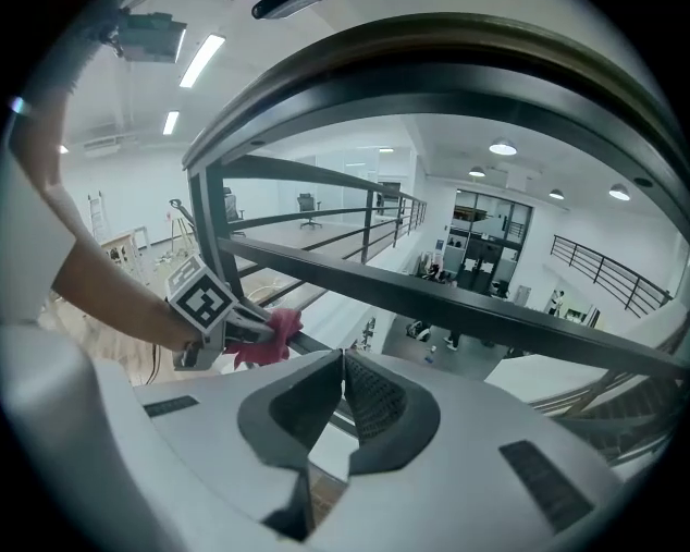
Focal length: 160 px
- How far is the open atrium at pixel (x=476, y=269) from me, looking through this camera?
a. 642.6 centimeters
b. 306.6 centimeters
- a.
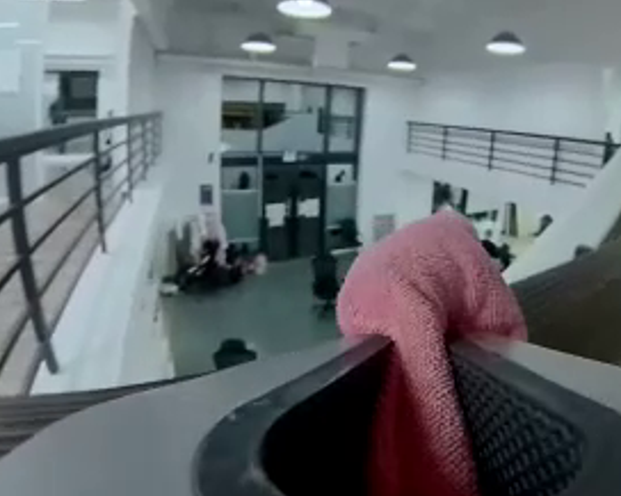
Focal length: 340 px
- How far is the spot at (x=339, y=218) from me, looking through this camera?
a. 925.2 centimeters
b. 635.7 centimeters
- a.
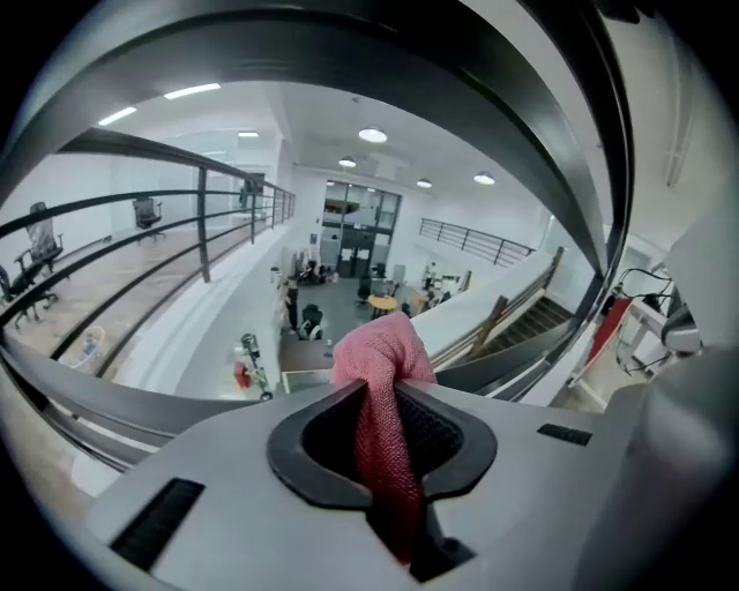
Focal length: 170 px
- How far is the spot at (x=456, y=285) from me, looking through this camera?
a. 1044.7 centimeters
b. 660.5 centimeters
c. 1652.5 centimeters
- a.
